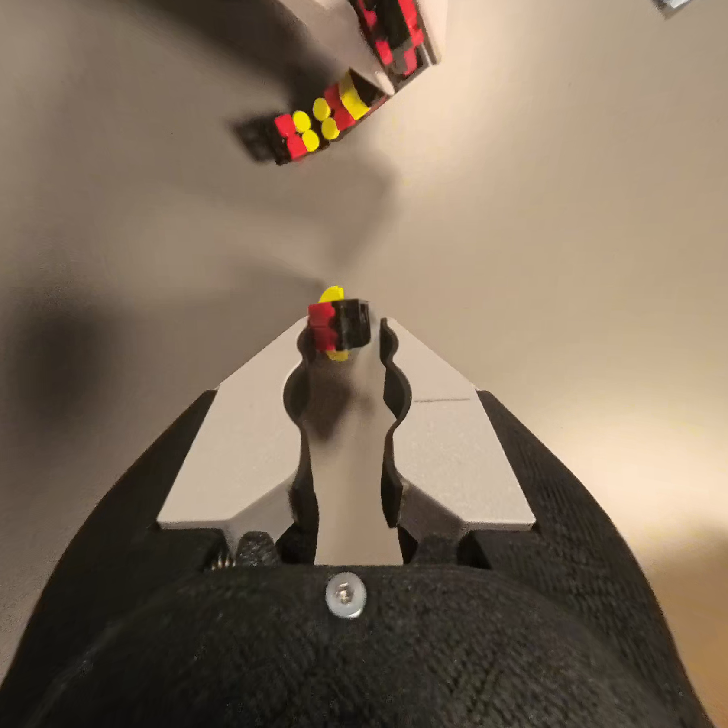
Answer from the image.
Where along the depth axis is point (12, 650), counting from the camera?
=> 15.6 cm.
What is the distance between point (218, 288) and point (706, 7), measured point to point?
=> 25.8 cm.
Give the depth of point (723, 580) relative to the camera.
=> 16.4 cm.
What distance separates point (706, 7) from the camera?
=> 16.1 cm.
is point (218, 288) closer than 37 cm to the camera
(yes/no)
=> Yes.
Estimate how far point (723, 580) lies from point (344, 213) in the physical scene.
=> 23.5 cm.
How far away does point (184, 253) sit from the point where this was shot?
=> 15.8 cm.
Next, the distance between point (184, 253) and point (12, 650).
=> 19.8 cm.
